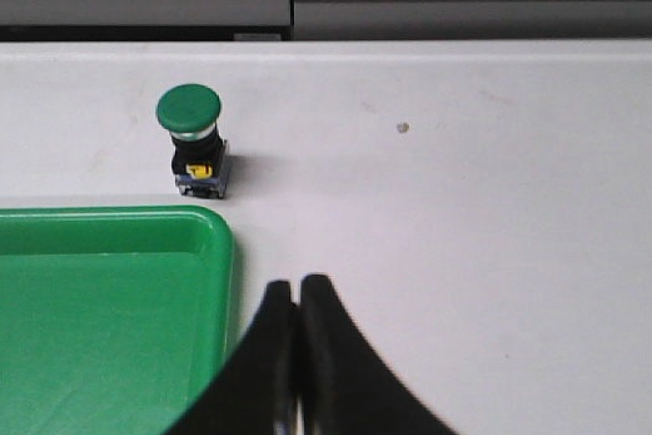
Width of the green button greater than 3.6 inches? Reply YES or NO.
=> NO
What depth would a depth sensor at the camera report for the green button?
=> 14.0 inches
